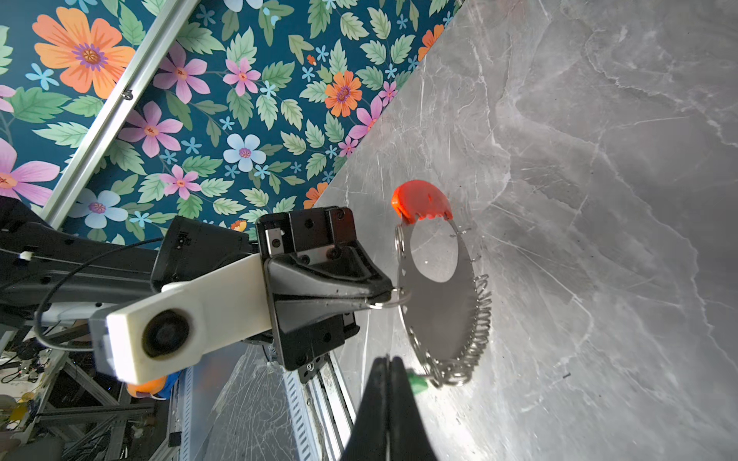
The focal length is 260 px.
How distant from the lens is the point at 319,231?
0.199m

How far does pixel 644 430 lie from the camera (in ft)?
0.717

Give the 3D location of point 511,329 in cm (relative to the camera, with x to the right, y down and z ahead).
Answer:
(14.6, 11.8, 30.5)

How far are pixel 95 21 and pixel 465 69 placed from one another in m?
0.629

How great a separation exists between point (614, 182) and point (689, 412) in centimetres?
20.9

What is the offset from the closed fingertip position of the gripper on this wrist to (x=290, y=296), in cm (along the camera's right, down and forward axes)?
(-5.9, -0.7, 6.6)

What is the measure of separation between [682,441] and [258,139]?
0.760 m

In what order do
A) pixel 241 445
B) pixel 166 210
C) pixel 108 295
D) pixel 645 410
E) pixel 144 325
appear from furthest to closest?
pixel 166 210 → pixel 241 445 → pixel 108 295 → pixel 645 410 → pixel 144 325

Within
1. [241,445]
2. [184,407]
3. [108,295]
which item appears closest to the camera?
[108,295]

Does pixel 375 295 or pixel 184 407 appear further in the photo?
pixel 184 407

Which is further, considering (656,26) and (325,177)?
(325,177)

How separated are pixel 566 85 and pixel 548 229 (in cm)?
21.1

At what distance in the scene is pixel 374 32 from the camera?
2.009 ft

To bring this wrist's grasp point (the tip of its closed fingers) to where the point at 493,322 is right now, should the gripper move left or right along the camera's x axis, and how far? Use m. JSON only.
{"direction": "right", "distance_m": 0.133}

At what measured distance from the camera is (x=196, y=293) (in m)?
0.141

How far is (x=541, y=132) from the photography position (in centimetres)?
37.3

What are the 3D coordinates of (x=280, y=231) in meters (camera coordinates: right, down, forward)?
(-0.077, 0.006, 0.187)

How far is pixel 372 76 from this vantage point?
661 millimetres

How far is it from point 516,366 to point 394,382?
27.6cm

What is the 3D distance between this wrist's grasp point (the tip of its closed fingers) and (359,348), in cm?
36.2

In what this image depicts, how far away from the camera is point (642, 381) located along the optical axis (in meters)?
0.229

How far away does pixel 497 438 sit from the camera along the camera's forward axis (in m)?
0.276

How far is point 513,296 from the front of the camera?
12.48 inches

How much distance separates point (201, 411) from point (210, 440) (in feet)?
0.280

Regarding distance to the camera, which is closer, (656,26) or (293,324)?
(293,324)

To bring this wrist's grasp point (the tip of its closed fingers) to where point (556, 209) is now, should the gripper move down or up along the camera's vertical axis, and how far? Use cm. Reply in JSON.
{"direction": "up", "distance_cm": 6.6}

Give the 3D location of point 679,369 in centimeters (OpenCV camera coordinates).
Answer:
(24.9, 11.9, 21.9)
